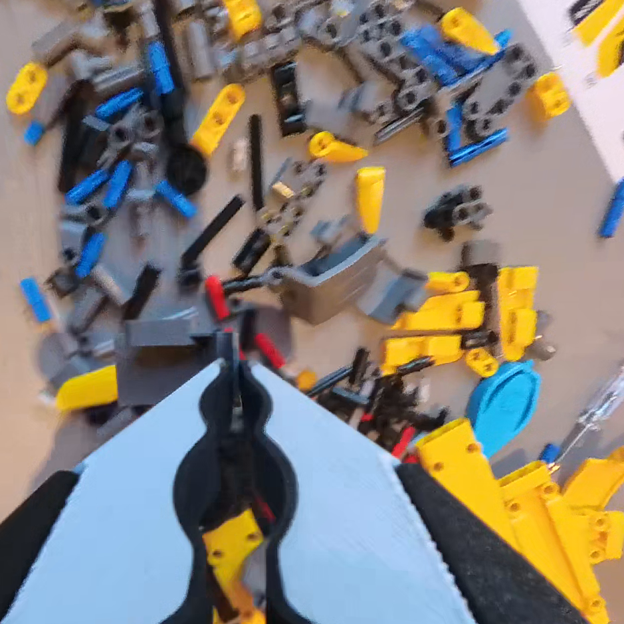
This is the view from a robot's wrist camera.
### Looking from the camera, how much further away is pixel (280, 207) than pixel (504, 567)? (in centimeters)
13.8

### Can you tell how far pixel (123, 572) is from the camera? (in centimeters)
6.7

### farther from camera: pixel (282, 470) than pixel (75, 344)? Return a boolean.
false

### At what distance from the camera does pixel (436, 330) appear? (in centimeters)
23.4

